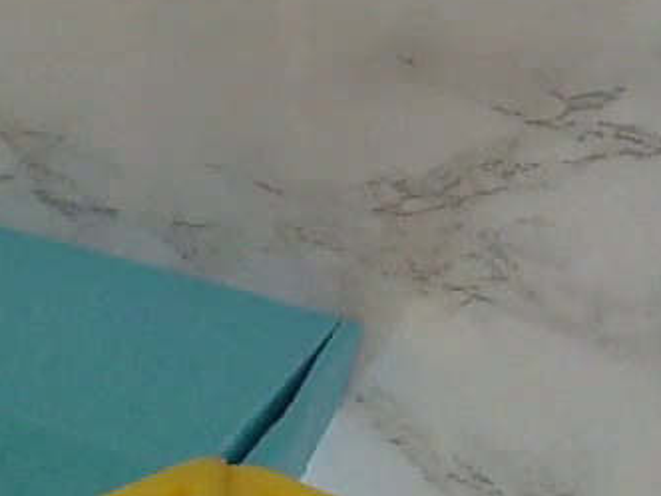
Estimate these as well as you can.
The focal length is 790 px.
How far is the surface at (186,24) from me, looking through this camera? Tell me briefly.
23.4 centimeters, roughly.
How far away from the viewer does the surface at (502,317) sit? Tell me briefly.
Close to 22.7 centimeters.
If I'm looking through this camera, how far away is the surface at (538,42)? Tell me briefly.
Roughly 21.9 centimeters from the viewpoint.
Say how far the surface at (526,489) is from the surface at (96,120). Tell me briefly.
16.7 centimeters or so.
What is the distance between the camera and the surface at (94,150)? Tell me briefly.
Approximately 24.2 centimeters.
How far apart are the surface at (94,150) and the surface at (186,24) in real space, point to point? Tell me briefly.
Approximately 4.9 centimeters.
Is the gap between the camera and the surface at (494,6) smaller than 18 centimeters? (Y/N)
N
